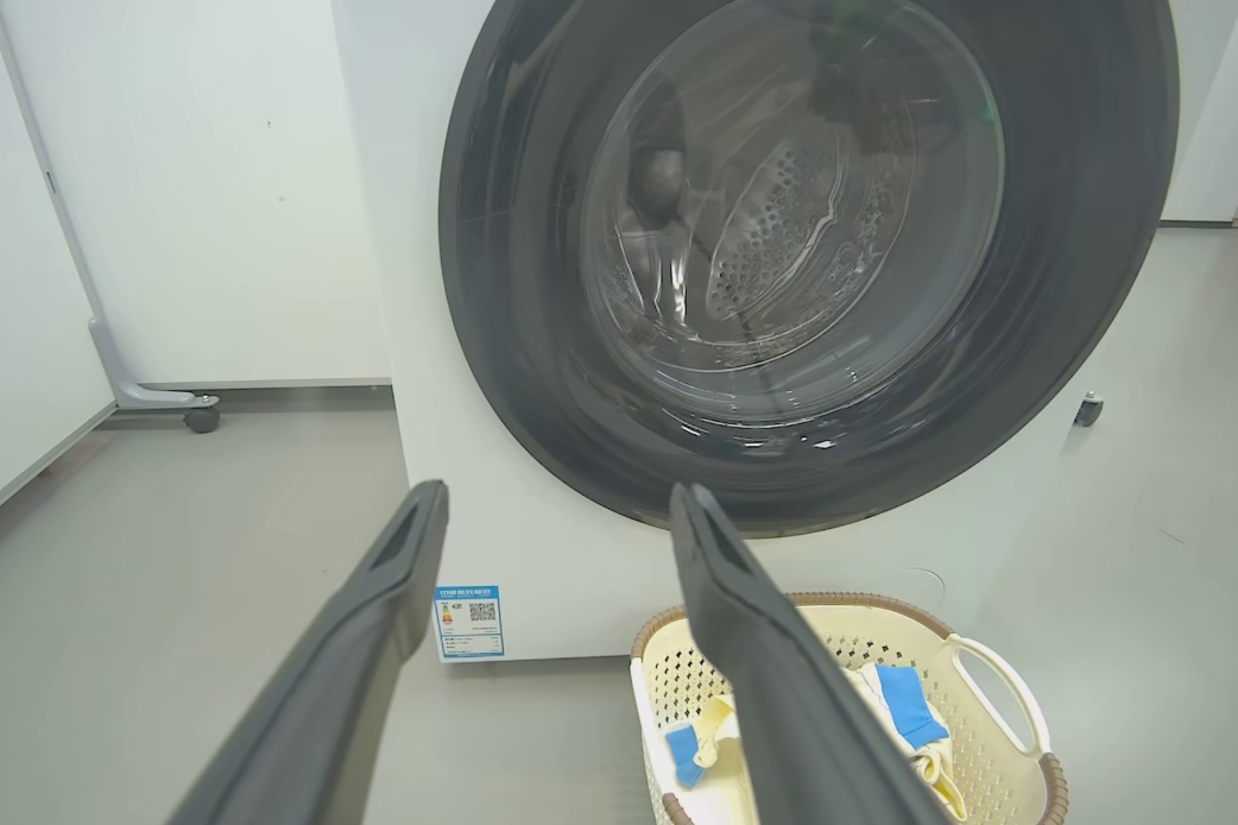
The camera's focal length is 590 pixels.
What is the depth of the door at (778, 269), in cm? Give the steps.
Actual size: about 47.5 cm
Opposite edges: (442, 269), (1139, 269)
Apparent size = 1139 - 442 = 697 px
Depth = focal length * actual size / apparent size = 590 * 47.5 / 697 = 40.2 cm
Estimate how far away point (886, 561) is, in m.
0.573
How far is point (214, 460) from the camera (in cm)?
104.3
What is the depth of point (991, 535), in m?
0.564
